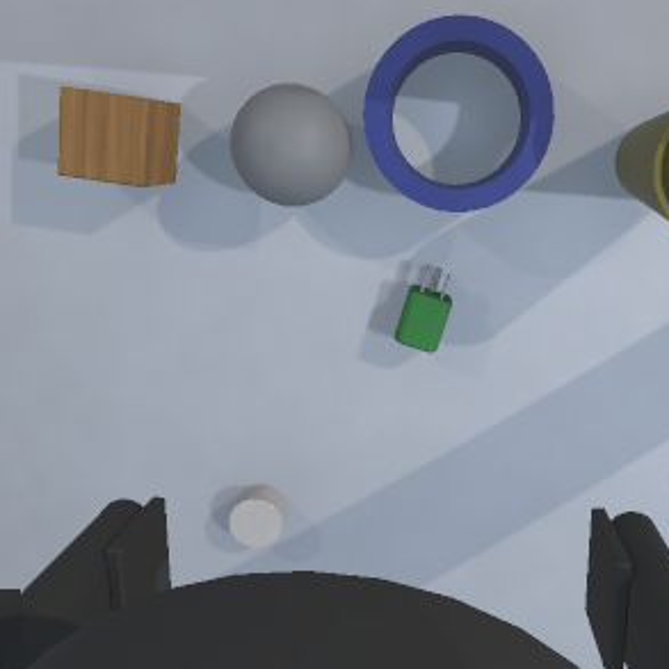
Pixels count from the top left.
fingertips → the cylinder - 352 millimetres.
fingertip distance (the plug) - 285 millimetres.
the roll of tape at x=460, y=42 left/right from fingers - 20 millimetres to the right.
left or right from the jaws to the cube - Left.
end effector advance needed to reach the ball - 241 millimetres.
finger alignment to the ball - 66 millimetres to the left / 75 millimetres up.
